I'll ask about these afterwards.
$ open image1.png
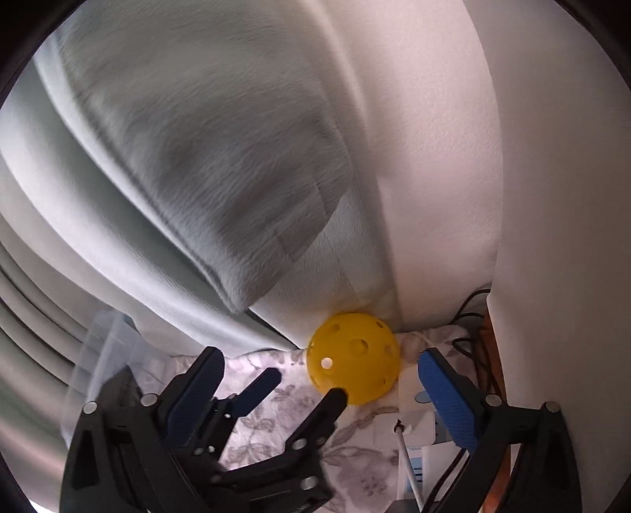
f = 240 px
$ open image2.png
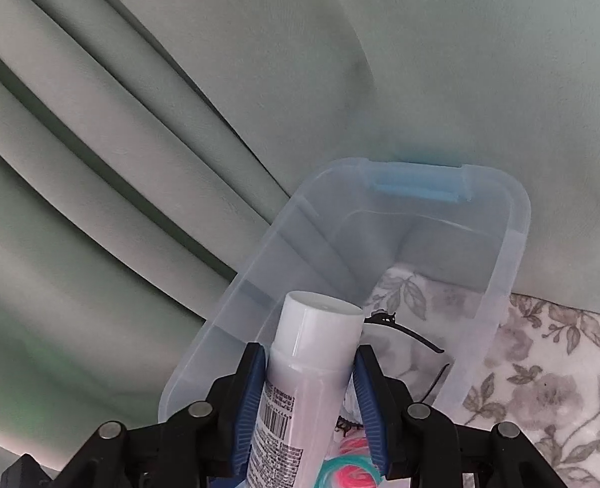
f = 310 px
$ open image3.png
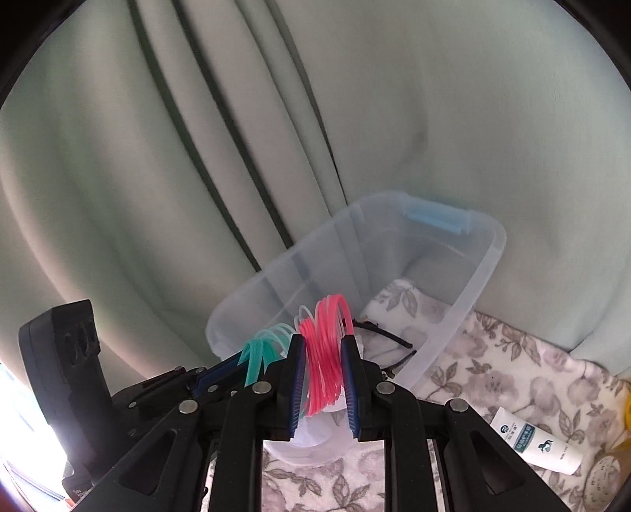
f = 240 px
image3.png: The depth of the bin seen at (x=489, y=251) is 19 centimeters.
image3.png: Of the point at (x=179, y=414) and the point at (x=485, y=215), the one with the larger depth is the point at (x=485, y=215).
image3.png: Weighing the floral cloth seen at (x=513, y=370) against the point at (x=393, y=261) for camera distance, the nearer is the floral cloth seen at (x=513, y=370).
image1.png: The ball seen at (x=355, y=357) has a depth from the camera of 19 centimeters.
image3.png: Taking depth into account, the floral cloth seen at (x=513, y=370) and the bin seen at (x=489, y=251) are 18 centimeters apart.
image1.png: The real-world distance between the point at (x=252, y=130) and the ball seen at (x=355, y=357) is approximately 17 centimeters.
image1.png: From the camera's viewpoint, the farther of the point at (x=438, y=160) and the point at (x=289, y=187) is the point at (x=438, y=160).
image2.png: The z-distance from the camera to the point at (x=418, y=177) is 23 centimeters.
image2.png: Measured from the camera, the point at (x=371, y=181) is 27 centimeters away.
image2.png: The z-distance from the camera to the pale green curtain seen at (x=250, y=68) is 20 centimeters.
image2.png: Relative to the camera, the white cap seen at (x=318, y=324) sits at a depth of 10 centimeters.
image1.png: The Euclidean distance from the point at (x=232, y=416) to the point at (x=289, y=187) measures 18 centimeters.
